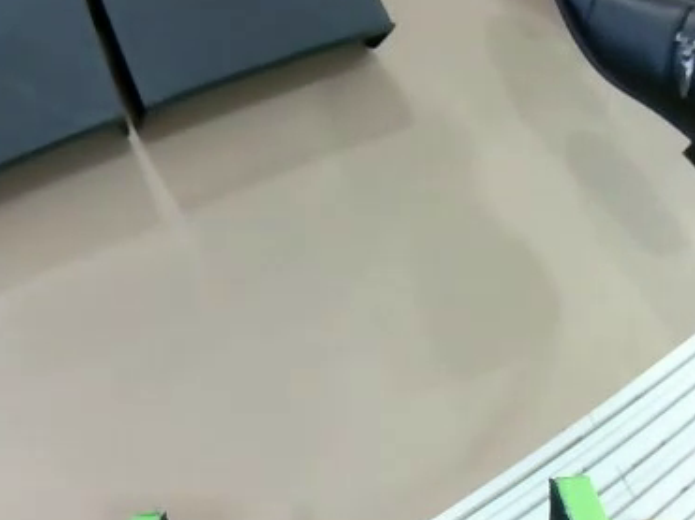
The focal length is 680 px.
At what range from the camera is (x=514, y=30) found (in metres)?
0.648

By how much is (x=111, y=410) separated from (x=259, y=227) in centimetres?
17.8

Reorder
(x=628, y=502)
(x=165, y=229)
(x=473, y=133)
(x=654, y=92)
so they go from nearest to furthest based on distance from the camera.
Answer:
(x=654, y=92), (x=165, y=229), (x=473, y=133), (x=628, y=502)

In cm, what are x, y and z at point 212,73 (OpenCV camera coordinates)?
(-10.0, -14.0, 48.9)

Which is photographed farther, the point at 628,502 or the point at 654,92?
the point at 628,502

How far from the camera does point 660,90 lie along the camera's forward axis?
0.442 meters

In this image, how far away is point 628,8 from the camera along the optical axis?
436mm

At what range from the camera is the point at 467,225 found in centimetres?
56.0

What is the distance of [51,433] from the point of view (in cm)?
43.9

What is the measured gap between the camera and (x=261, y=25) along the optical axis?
50.5 cm

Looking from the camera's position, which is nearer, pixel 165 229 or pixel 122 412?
pixel 122 412

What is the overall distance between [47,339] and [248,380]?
0.497ft

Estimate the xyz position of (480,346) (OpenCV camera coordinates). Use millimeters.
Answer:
(105, 68, 525)

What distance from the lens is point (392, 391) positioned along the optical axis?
499 millimetres

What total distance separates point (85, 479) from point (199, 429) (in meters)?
0.090

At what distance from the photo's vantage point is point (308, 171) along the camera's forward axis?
1.796ft

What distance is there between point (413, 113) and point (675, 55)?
236mm

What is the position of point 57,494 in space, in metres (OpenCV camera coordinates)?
(-0.204, 0.160, 0.425)

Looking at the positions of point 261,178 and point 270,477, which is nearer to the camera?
point 270,477

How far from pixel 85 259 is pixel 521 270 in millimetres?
349

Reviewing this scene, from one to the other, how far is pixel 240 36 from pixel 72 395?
294mm

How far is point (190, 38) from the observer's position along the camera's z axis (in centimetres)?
48.7

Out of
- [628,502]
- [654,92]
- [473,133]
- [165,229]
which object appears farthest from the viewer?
[628,502]
